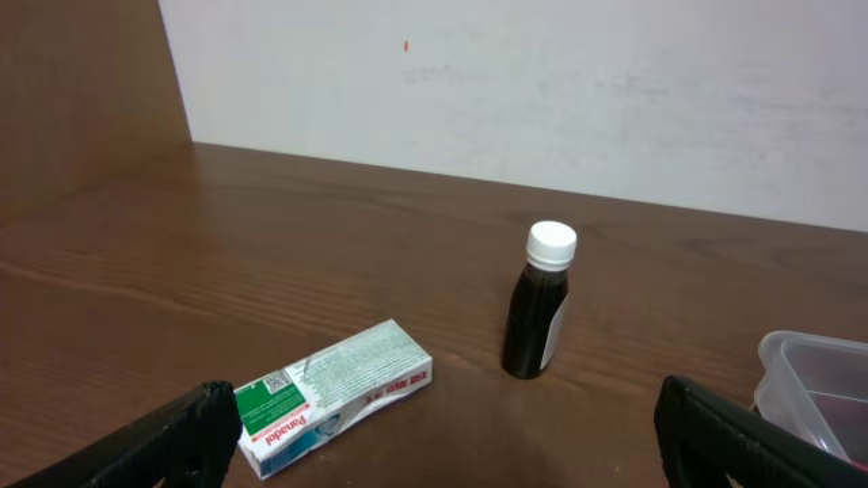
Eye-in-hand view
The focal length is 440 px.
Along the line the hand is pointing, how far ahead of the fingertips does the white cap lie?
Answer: 16.9 centimetres.
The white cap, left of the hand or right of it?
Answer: Right.
